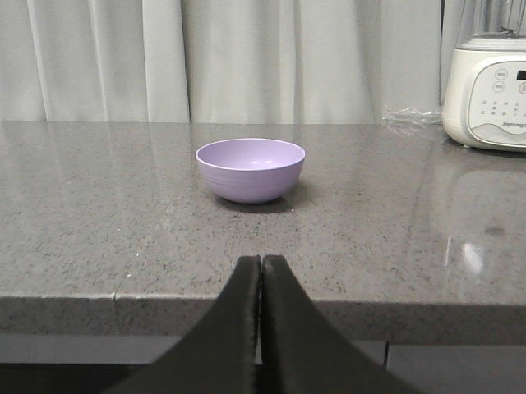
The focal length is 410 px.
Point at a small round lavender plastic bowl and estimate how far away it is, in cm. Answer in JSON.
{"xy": [245, 170], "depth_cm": 43.6}
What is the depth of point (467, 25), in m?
0.819
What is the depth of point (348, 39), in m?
0.862
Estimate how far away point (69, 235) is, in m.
0.421
